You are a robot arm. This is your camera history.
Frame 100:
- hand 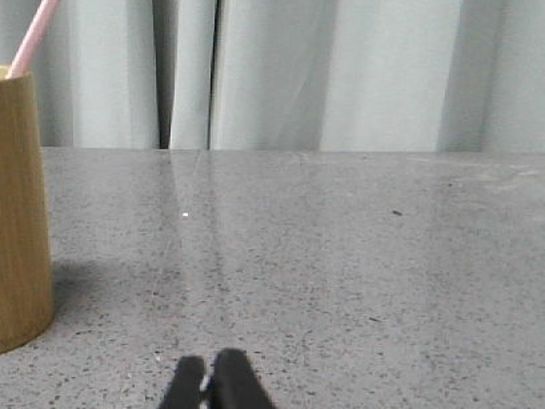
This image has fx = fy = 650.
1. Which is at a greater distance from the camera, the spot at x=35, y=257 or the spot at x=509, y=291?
the spot at x=509, y=291
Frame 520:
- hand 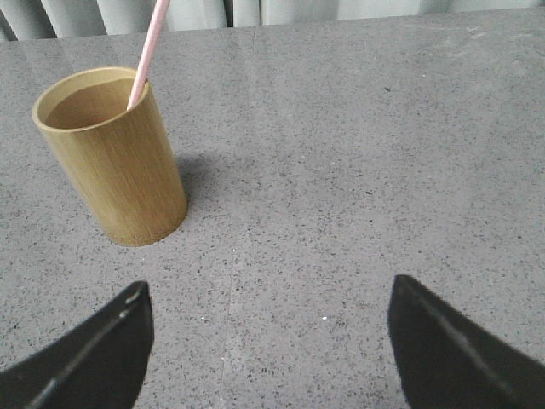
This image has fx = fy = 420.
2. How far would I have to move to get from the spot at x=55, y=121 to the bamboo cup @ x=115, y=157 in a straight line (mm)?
59 millimetres
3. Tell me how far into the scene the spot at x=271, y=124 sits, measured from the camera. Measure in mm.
471 millimetres
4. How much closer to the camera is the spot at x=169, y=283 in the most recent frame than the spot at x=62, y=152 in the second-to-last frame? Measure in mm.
324 millimetres
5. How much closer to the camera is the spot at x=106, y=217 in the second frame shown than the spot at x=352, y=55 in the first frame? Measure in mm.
360 millimetres
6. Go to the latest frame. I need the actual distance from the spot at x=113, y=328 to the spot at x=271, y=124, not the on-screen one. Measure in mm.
400 millimetres
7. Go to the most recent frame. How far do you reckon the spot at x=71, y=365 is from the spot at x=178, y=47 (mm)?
598 millimetres
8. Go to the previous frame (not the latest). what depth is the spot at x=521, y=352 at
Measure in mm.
325 millimetres
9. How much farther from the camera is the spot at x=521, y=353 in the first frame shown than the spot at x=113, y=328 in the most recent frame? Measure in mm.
237 millimetres
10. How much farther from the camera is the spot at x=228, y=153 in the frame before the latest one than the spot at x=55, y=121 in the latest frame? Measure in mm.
361 millimetres
